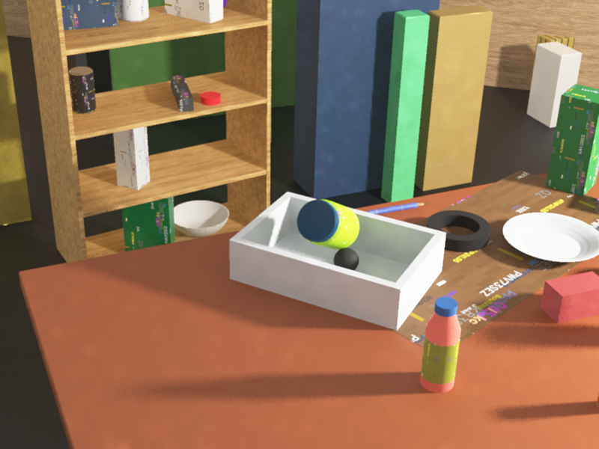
**How far does the camera sit from the box at (576,142)?
(A) 1.79 m
(B) 7.10 m
(C) 3.57 m
(D) 0.90 m**
A

**Pick the nearer of the plate at (552,237) and the block at (571,297).
(A) the block
(B) the plate**
A

**Is the distance from the camera to the spot at pixel (180,141) smaller than the distance from the camera to the spot at pixel (266,313)?
(A) Yes
(B) No**
B

**How far is the ball at (347,259) from where the picture was taken?
(A) 1.52 m
(B) 0.71 m
(C) 2.23 m
(D) 1.04 m**
A

**Compute the norm of the vector from the spot at pixel (266,313) to the spot at pixel (563,415).
(A) 0.25 m
(B) 0.47 m
(C) 0.88 m**
B

**Is the spot at pixel (402,192) at a shallower depth than the spot at pixel (285,200)?
(A) Yes
(B) No**
B

**What is the distance between the camera and the spot at pixel (439,343)?
(A) 3.26 m
(B) 1.25 m
(C) 2.02 m**
B

